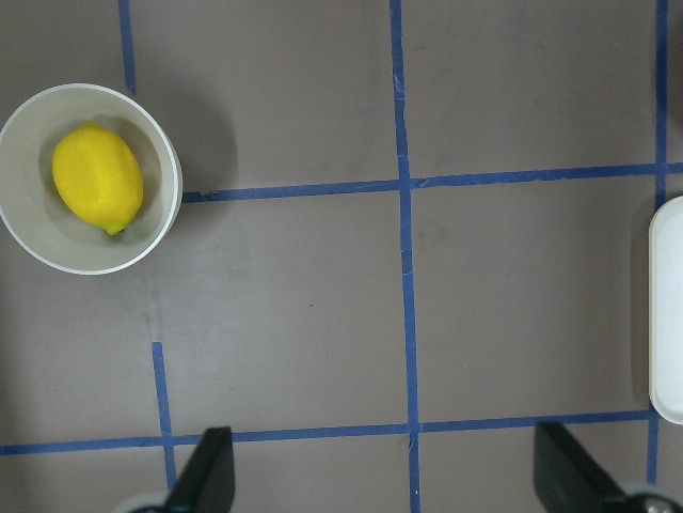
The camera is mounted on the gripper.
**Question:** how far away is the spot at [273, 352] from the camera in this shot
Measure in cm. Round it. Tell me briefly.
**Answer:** The distance from the camera to the spot at [273, 352] is 48 centimetres.

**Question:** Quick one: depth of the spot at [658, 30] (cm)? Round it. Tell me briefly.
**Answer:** In camera coordinates, the spot at [658, 30] has a depth of 44 centimetres.

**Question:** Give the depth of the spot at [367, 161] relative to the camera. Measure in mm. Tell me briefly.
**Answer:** The z-distance from the camera to the spot at [367, 161] is 460 millimetres.

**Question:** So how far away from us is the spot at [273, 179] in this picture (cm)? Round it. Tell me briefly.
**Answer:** Seen from the camera, the spot at [273, 179] lies at a depth of 46 centimetres.

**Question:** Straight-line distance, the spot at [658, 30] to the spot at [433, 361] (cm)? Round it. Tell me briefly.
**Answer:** The spot at [658, 30] and the spot at [433, 361] sit about 37 centimetres from each other.

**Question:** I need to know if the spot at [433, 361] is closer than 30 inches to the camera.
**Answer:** yes

